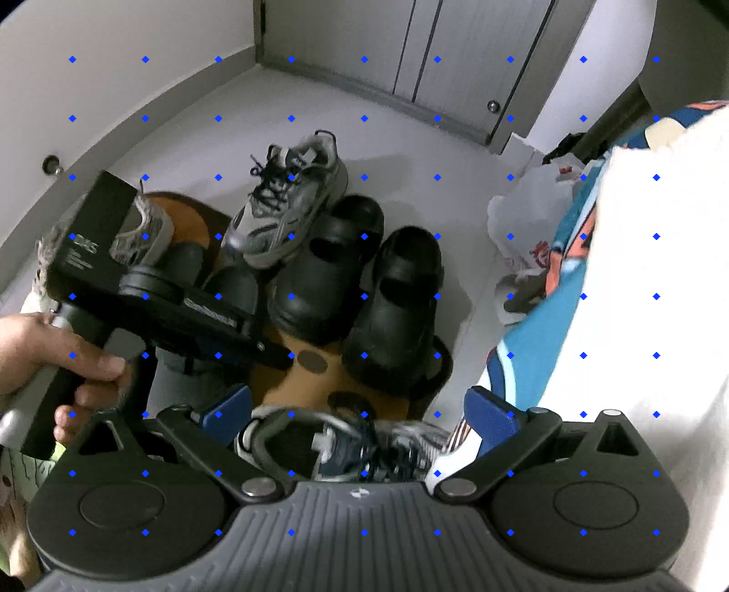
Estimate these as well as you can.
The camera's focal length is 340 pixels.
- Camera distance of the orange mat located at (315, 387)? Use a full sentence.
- Seen from the camera, the orange mat located at (315, 387) lies at a depth of 44.3 cm.
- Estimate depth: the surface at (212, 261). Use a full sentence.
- The distance from the camera to the surface at (212, 261) comes out to 48.6 cm.
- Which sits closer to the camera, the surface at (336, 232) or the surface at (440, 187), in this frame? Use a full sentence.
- Between the surface at (336, 232) and the surface at (440, 187), the one more in the foreground is the surface at (336, 232).
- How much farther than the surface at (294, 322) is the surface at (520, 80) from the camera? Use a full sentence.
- The depth gap between the surface at (294, 322) and the farther surface at (520, 80) is 13.7 cm.
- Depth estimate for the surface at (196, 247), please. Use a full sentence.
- From the look of it, the surface at (196, 247) is 46.5 cm from the camera.
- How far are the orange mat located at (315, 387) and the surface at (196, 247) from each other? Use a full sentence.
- The distance from the orange mat located at (315, 387) to the surface at (196, 247) is 27.7 cm.
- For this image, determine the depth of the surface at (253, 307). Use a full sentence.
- The surface at (253, 307) lies at roughly 42.2 cm from the camera.
